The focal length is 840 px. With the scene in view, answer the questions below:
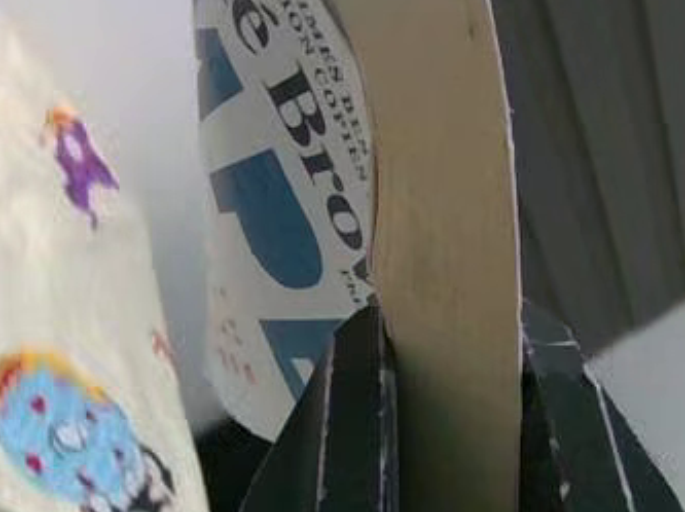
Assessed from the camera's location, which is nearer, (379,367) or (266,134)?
(379,367)

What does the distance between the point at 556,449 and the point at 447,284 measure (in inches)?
0.79

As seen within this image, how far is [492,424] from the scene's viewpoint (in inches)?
3.20

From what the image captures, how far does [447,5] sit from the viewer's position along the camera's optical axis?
80mm

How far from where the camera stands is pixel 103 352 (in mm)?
741

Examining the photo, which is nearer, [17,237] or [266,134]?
[266,134]

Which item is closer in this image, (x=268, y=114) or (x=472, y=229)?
(x=472, y=229)

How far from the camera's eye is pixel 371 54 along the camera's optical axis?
0.09 meters

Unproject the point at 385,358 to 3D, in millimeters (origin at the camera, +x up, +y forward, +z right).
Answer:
(-11, 88, 5)

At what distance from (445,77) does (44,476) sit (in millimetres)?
531

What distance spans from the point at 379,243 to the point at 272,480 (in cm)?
3.1

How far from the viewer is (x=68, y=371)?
659 mm

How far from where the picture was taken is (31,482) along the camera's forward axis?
0.53 metres

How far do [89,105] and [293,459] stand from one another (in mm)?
862

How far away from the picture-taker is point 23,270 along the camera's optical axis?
682 mm

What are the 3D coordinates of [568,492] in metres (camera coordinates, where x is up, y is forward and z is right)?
(-0.020, 0.070, 0.019)

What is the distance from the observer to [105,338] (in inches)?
30.04

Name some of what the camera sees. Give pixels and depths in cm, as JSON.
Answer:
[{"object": "book", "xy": [340, 140], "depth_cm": 12.4}]
